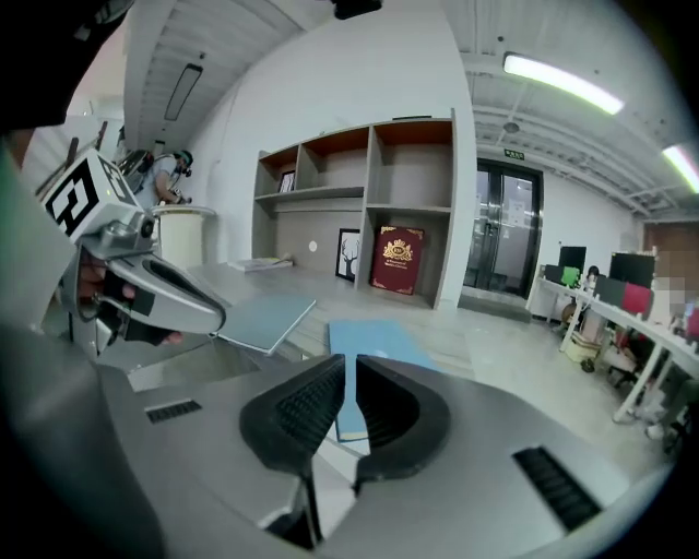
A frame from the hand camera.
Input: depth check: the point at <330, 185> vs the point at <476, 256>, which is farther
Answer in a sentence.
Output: Looking at the point at <330, 185> and the point at <476, 256>, the one further back is the point at <476, 256>.
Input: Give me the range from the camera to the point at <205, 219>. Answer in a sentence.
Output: The camera sees the point at <205, 219> at a depth of 140.8 cm.
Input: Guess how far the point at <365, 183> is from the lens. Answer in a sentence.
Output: The camera depth at the point at <365, 183> is 46.3 cm.
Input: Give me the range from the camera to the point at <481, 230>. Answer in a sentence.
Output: From the lens, the point at <481, 230> is about 239.5 cm away.
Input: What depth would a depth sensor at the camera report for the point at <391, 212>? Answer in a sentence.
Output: Seen from the camera, the point at <391, 212> lies at a depth of 51.5 cm.
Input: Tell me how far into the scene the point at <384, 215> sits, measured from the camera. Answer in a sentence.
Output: The point at <384, 215> appears at a camera distance of 56.9 cm.
